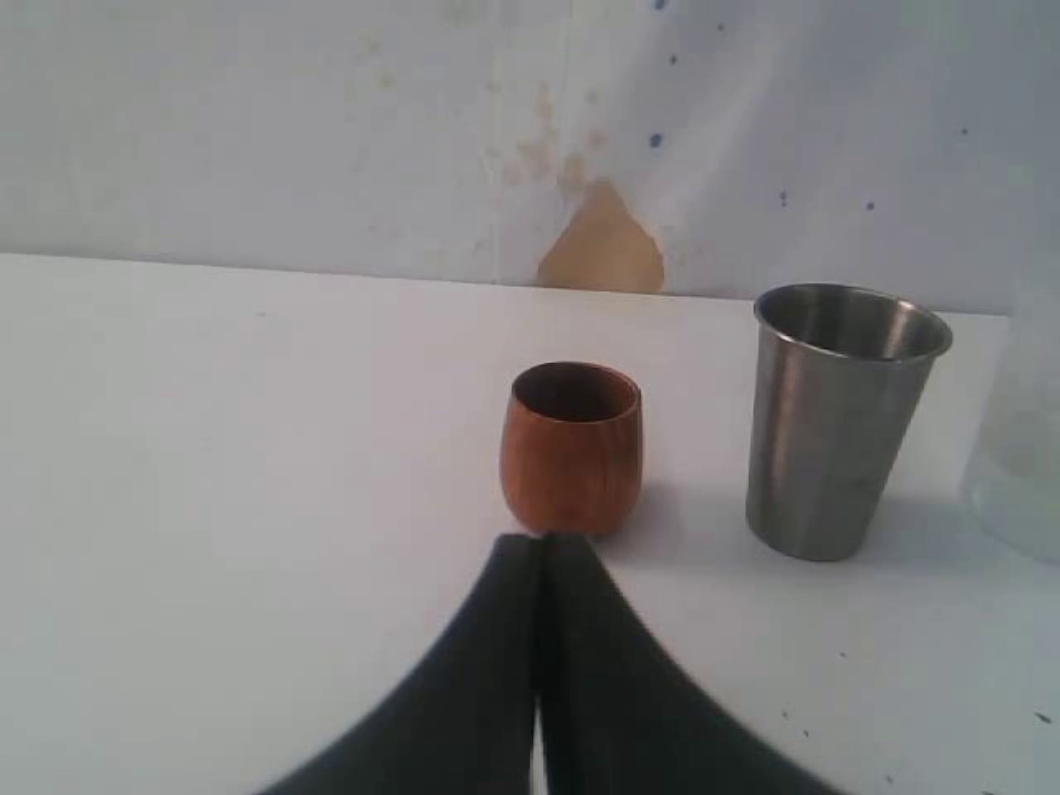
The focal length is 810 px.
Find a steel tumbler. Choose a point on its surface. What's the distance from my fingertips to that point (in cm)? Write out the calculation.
Where the fingertips would meet: at (538, 578), depth ~ 12.0 cm
Steel tumbler: at (842, 418), depth ~ 35.3 cm
Forward = object depth - fingertip depth = 35.3 - 12.0 = 23.3 cm
Right of the fingertips ~ 13.4 cm
Down from the fingertips ~ -0.7 cm
Total distance = sqrt(forward**2 + right**2 + down**2) = sqrt(23.3**2 + 13.4**2 + (-0.7)**2) = 26.9 cm
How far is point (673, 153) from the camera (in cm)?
65.7
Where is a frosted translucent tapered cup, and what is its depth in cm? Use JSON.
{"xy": [1021, 448], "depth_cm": 40.5}
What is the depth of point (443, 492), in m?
0.447
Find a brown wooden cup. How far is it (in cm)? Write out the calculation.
Pixel: (570, 448)
Opposite edges: (502, 445), (641, 451)
Span in pixels = sqrt((641 - 502)**2 + (451 - 445)**2) = 139 px
Physical span ~ 6.8 cm
Distance = focal length * physical span / span in pixels = 810 * 6.8 / 139 = 39.6 cm
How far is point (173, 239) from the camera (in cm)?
72.5
